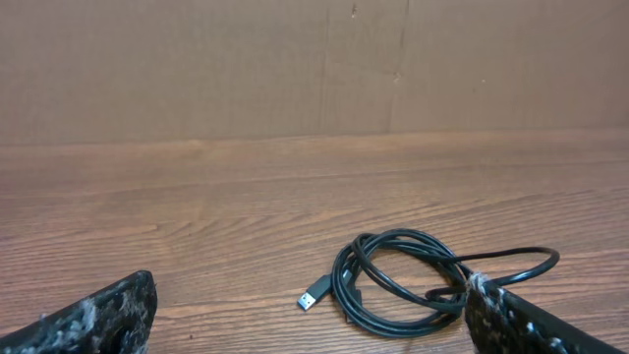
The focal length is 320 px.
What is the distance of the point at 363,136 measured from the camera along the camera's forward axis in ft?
2.09

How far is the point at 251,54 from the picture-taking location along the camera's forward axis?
0.54 m

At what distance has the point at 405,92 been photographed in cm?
62.8

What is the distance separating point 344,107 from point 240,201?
296 mm

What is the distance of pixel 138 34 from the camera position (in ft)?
1.59

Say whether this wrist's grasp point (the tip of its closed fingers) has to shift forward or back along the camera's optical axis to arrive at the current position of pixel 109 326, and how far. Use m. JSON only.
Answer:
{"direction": "back", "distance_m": 0.021}

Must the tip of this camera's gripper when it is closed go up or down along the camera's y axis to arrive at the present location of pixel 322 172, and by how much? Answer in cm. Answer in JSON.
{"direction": "up", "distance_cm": 4.2}

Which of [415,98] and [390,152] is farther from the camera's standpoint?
[415,98]

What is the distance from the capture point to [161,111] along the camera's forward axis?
21.50 inches

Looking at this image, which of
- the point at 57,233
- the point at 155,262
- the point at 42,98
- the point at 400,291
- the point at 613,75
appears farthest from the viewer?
the point at 613,75

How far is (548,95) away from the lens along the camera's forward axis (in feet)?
2.29

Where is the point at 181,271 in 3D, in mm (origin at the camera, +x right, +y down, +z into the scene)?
(-133, 93, 317)

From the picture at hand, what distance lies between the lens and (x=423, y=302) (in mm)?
257

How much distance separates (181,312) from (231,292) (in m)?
0.04

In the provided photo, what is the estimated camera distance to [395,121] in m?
0.65

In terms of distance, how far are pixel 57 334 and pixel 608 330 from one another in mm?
394

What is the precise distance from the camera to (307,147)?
1.912ft

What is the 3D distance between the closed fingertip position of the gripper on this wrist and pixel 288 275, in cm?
23.5

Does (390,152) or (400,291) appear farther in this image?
(390,152)

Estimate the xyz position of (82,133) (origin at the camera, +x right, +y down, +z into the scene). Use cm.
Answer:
(-39.5, -7.6, 53.7)

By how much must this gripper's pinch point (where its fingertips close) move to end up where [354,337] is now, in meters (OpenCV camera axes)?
(0.034, 0.100, 0.170)

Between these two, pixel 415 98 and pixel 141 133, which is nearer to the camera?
pixel 141 133

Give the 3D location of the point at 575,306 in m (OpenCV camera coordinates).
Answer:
(0.249, 0.123, 0.302)

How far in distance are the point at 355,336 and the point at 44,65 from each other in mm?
579

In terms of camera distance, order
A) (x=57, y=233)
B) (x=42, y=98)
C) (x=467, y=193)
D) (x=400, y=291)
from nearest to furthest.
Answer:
(x=400, y=291)
(x=57, y=233)
(x=467, y=193)
(x=42, y=98)

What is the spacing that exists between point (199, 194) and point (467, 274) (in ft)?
1.11

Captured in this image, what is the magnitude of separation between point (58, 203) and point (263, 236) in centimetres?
27.3
